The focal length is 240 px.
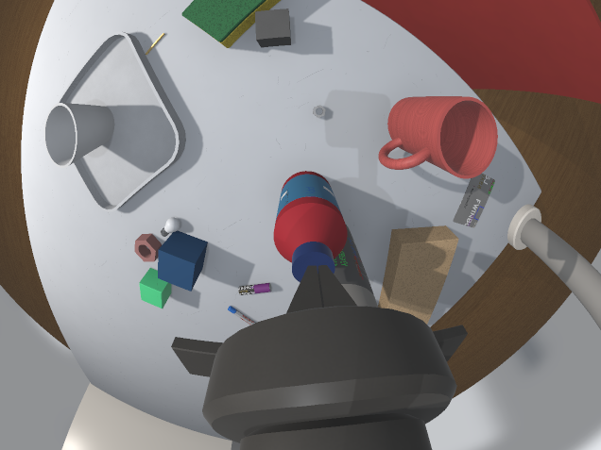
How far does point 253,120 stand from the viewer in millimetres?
245

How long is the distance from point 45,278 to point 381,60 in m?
0.90

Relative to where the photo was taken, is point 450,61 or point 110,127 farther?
point 450,61

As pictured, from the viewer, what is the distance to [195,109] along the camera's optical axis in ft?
0.77

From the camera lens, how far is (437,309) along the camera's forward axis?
400mm

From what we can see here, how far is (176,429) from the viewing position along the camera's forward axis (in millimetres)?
920

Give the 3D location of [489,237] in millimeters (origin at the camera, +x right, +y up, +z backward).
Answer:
(329, -21, -322)

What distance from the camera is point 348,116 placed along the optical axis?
9.62 inches

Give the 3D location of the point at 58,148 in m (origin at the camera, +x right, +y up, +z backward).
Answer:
(-0.309, 0.098, -0.176)

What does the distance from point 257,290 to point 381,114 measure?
0.29m

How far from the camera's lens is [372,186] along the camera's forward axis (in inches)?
11.16

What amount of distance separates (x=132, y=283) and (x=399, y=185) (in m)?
0.48

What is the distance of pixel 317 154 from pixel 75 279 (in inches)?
23.68

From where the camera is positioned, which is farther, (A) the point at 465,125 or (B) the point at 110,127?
(B) the point at 110,127

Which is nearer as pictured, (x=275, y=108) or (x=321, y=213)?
(x=321, y=213)

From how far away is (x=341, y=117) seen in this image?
0.24 meters

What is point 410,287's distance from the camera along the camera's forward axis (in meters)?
0.31

